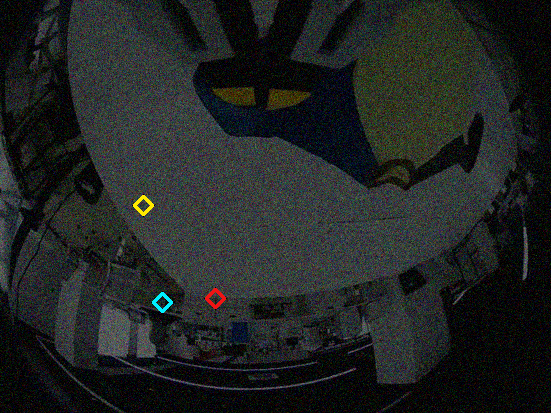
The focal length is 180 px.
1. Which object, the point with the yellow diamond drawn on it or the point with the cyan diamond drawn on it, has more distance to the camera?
The point with the cyan diamond drawn on it.
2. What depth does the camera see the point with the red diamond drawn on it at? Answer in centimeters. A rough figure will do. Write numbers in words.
One hundred eighty-four centimetres.
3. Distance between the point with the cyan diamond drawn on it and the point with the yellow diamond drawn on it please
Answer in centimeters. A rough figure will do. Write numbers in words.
Three hundred twenty-three centimetres.
